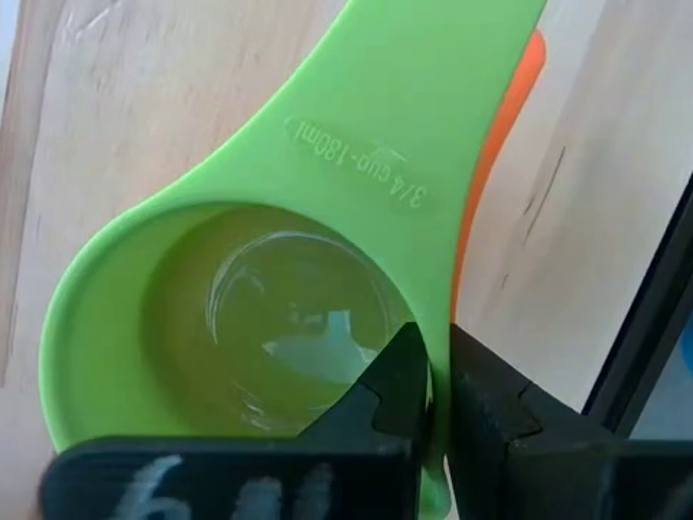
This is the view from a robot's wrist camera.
The camera is separated from the spot at (111, 80) by 6.3 inches.
The scene depth at the spot at (380, 26) is 3.6 inches.
The distance from the camera to the spot at (413, 114) comes out to 3.6 inches.
The range from the camera to the green cup at (273, 275) is 5.2 inches.
The depth of the spot at (583, 348) is 6.5 inches.
In camera coordinates, the spot at (481, 117) has a depth of 3.6 inches.
The distance from the camera to the spot at (85, 231) comes out to 6.8 inches.
From the viewpoint of this photo, the spot at (296, 257) is 5.2 inches away.
